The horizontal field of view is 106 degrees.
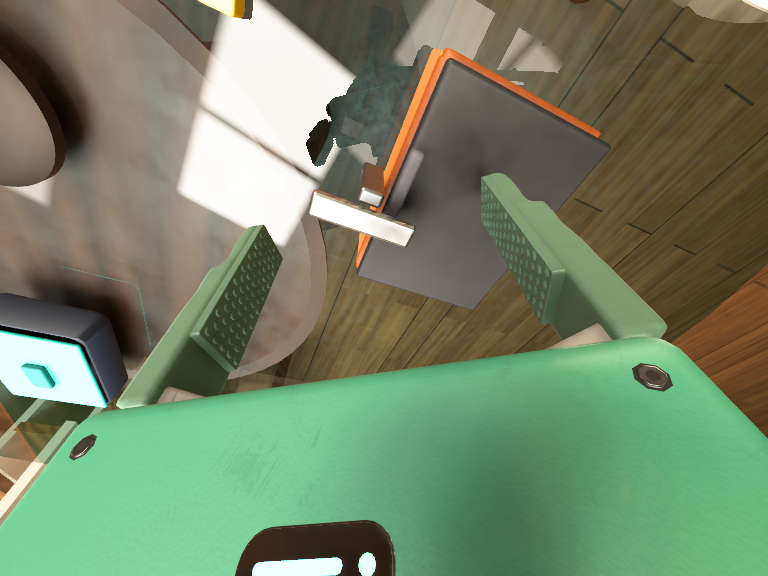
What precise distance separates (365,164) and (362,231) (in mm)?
42

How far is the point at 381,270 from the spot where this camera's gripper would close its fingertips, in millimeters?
46

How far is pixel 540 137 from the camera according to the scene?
0.437 feet

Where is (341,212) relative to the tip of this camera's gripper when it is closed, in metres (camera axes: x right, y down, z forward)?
(-0.014, -0.002, -0.008)

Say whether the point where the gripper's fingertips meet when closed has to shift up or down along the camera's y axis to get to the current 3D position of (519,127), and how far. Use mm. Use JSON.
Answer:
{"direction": "up", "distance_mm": 40}

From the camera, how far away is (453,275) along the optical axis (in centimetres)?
18.7

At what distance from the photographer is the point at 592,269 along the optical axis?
0.240 feet

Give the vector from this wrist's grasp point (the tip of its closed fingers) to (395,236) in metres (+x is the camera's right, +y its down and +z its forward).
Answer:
(0.011, 0.007, 0.000)

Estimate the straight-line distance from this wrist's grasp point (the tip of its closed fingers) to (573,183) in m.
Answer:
0.105

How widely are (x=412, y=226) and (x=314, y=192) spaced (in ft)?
0.159

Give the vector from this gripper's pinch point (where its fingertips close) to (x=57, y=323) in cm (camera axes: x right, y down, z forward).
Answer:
(-28.9, 6.5, 11.7)

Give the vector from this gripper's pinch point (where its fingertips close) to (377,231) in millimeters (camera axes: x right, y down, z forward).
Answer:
(2, 5, -2)

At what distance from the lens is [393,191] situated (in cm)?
14.6

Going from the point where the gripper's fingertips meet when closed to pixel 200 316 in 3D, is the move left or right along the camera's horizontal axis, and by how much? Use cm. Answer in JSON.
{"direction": "left", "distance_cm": 5.6}

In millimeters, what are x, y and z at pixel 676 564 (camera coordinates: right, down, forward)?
(28, 26, 28)

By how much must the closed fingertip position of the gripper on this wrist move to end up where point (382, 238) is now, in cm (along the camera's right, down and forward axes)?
(0.5, 0.8, 0.1)

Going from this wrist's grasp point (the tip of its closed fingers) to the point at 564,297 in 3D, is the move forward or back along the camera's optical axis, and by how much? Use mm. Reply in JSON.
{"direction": "back", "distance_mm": 63}

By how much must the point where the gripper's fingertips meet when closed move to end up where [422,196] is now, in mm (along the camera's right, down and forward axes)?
(26, -15, 9)

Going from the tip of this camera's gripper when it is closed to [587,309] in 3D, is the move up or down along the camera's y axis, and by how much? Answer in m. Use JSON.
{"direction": "down", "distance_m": 0.038}

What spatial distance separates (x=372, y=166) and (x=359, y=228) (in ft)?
0.136
